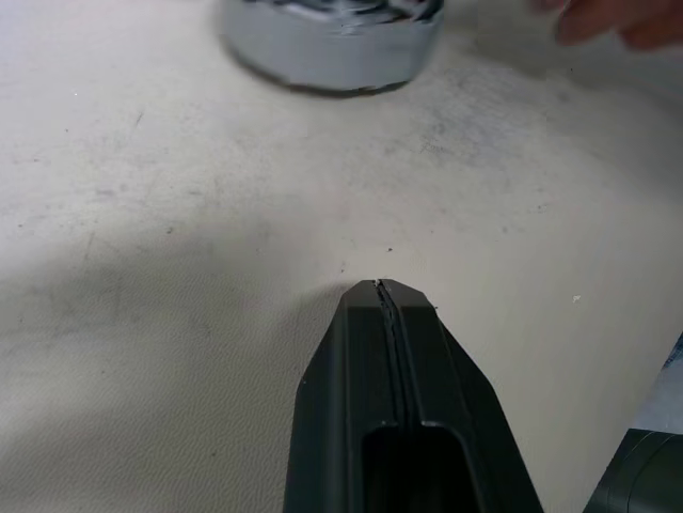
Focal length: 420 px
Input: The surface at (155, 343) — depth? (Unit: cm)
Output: 9.8 cm
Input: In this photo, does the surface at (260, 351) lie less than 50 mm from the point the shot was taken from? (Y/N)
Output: N
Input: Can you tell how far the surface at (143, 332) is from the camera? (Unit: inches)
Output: 3.9 in
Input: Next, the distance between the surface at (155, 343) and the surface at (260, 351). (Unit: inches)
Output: 1.0 in
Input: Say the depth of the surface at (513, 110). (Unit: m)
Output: 0.161 m
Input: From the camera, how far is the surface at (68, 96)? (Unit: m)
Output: 0.132 m
